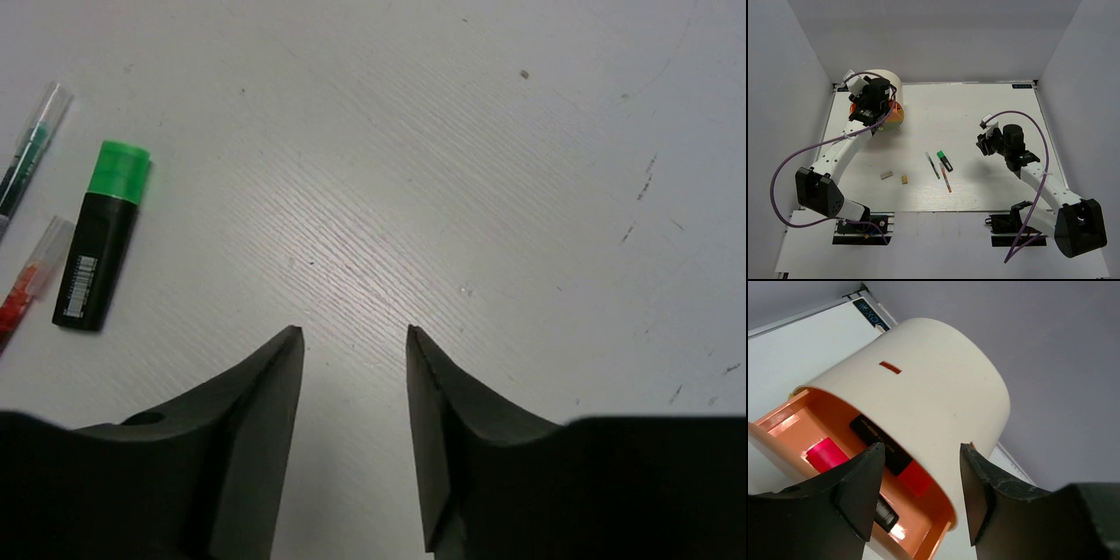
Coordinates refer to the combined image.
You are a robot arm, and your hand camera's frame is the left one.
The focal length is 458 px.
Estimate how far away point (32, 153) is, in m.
0.256
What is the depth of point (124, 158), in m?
0.252
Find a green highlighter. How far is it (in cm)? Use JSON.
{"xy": [99, 240], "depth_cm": 24.4}
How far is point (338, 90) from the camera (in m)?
0.291
